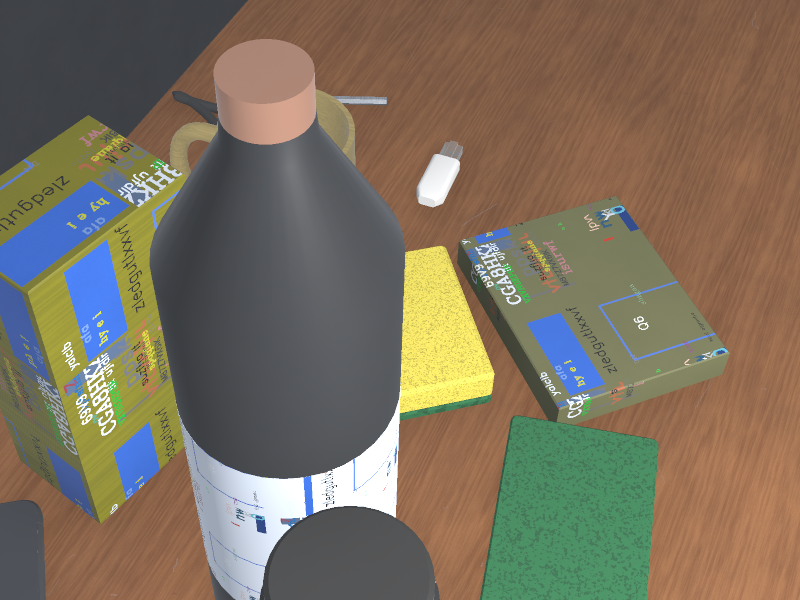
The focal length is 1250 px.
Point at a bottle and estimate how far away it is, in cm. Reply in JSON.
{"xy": [279, 318], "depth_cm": 40.0}
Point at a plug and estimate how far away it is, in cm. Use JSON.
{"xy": [439, 175], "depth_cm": 77.4}
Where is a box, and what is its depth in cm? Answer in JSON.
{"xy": [589, 311], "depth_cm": 69.3}
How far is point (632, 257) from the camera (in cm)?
72.0
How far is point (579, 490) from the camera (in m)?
0.605
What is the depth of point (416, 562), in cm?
45.2
